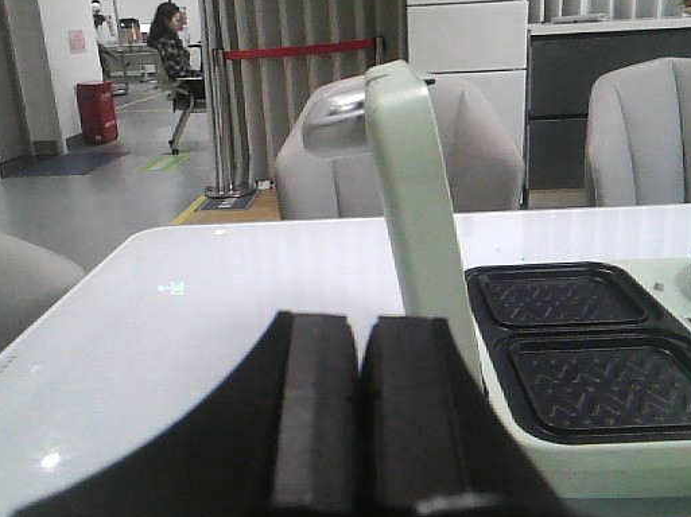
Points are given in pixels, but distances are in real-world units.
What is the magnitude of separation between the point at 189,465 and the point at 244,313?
0.60 m

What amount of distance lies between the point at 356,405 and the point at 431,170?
0.705 feet

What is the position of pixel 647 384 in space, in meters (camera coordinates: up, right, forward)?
(-0.076, 0.183, 0.406)

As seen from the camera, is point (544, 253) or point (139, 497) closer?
point (139, 497)

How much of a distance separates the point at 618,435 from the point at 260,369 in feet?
1.03

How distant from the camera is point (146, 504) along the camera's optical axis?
6.7 cm

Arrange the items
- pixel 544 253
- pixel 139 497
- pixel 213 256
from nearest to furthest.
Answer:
pixel 139 497
pixel 544 253
pixel 213 256

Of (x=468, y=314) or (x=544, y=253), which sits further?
(x=544, y=253)

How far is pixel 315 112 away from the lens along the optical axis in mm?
375

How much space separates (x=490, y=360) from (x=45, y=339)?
43.0cm

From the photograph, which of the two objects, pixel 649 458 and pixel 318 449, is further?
pixel 649 458

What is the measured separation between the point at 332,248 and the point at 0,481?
45.9 centimetres

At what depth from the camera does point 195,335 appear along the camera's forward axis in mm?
629

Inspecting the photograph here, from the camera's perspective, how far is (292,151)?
129.9 centimetres

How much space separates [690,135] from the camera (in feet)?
4.42

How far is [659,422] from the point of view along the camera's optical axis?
0.37 meters

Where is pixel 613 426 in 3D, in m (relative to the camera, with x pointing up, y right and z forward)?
(-0.092, 0.148, 0.370)

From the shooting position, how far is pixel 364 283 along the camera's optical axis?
719mm

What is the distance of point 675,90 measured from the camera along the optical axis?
135.2cm

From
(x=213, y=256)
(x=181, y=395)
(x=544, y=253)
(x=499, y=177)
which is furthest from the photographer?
(x=499, y=177)

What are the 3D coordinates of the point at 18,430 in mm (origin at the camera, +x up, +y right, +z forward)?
(-124, -238, 503)

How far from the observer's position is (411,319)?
114 mm

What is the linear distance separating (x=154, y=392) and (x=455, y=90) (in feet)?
3.27
